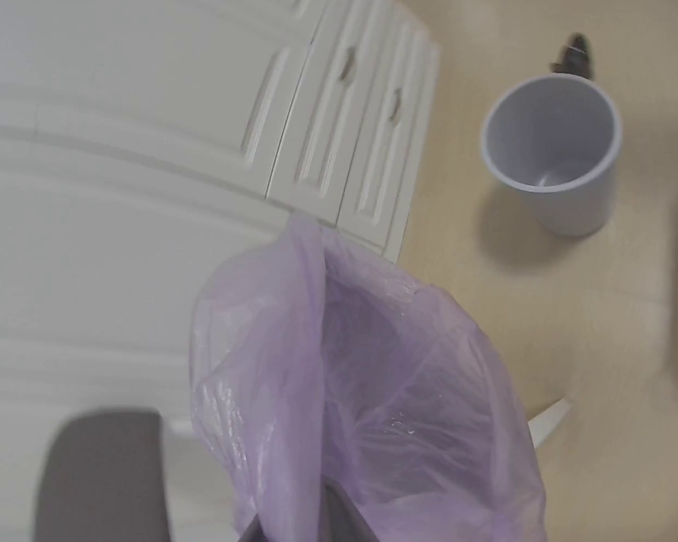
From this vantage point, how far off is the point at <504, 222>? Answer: Looks like 63.9 centimetres.
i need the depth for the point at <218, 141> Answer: Around 50.2 centimetres.
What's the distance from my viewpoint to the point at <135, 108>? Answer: I'd estimate 39.9 centimetres.
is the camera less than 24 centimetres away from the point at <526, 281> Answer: No.
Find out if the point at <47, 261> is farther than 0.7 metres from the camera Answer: No.
